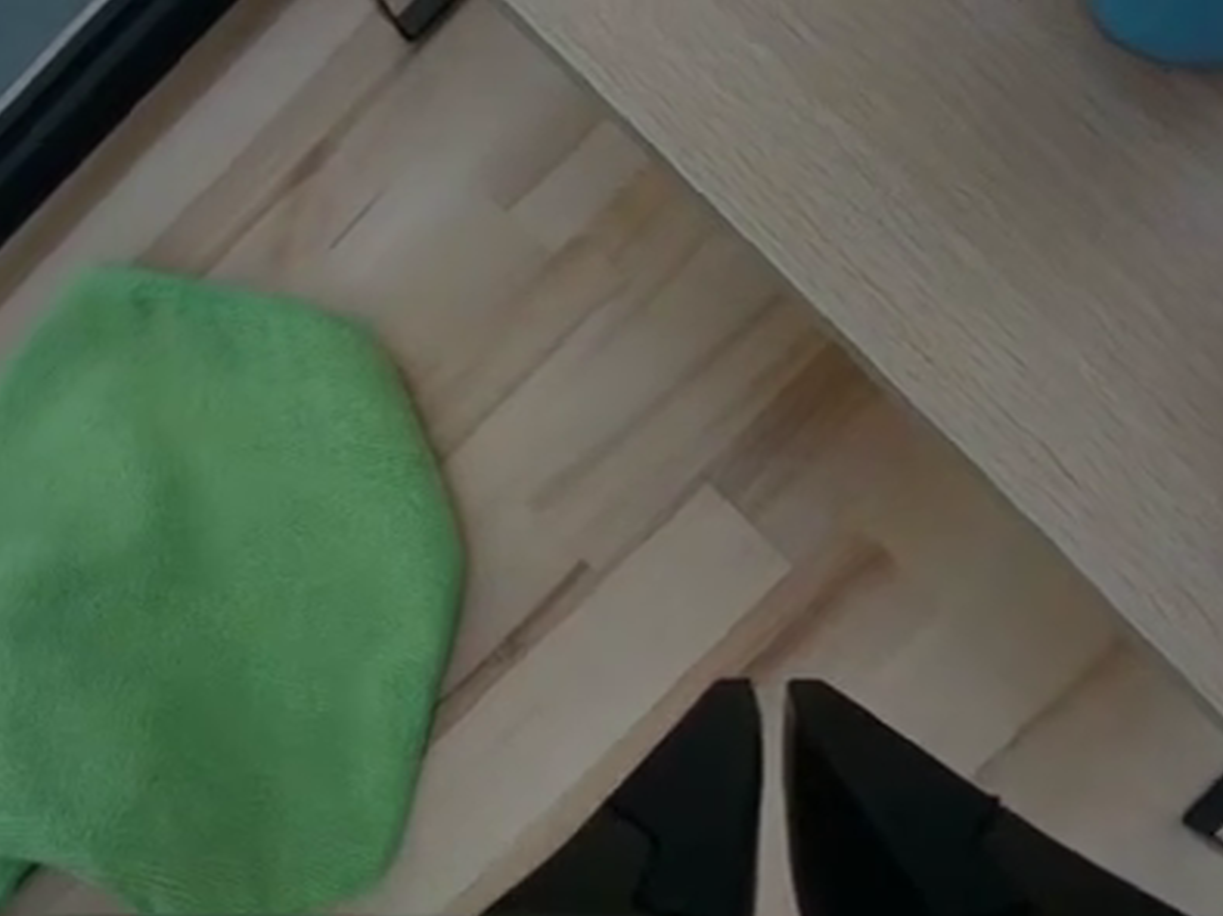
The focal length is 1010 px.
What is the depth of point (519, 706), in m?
0.351
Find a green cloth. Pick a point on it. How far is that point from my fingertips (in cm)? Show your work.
Where the fingertips would meet: pixel (778, 738), depth ≈ 11.0 cm
Green cloth: pixel (113, 697), depth ≈ 31.9 cm
Forward = object depth - fingertip depth = 31.9 - 11.0 = 20.9 cm
Right of the fingertips ≈ -19.3 cm
Down from the fingertips ≈ 2.4 cm
Straight-line distance = √(forward² + right² + down²) = √(20.9² + (-19.3)² + 2.4²) = 28.5 cm
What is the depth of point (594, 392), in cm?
35.2
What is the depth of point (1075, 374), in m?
0.198
